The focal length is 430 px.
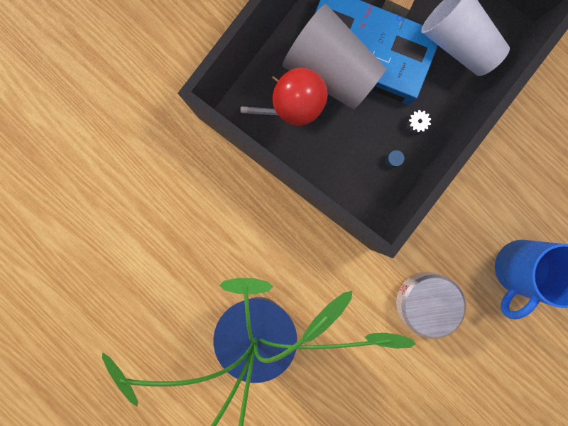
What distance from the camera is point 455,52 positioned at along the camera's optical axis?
1.727 ft

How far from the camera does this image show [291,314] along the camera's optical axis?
59.0 cm

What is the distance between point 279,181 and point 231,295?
0.171 meters

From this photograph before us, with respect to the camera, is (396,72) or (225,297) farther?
(225,297)

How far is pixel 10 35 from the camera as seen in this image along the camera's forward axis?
58.9cm

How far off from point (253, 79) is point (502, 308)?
1.477ft

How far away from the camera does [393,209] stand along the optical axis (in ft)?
1.898

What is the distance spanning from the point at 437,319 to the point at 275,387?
237 mm

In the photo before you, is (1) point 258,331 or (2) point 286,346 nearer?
(2) point 286,346

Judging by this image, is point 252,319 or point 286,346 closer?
point 286,346

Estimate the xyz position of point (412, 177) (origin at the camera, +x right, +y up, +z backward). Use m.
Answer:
(0.178, 0.049, -0.589)

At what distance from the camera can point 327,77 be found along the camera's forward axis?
1.613 feet

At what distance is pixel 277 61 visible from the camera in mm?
589

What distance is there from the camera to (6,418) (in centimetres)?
58.7

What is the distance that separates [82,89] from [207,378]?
1.440 ft

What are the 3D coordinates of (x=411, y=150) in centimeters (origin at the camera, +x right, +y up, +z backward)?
(17.6, 8.6, -59.0)

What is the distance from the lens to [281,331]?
501 mm

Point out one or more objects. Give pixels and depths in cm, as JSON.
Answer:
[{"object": "can", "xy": [431, 304], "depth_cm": 55.7}, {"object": "mug", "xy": [522, 275], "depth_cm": 52.6}, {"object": "cup", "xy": [466, 35], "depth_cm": 50.3}, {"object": "cylinder", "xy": [394, 159], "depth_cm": 56.9}]
